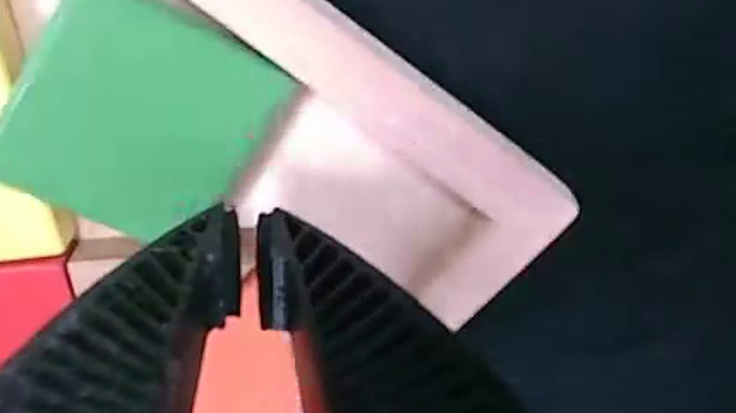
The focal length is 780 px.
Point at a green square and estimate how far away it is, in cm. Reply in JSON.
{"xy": [139, 112], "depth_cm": 12.3}
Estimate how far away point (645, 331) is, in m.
0.15
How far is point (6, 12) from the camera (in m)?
0.12
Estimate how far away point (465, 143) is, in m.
0.13
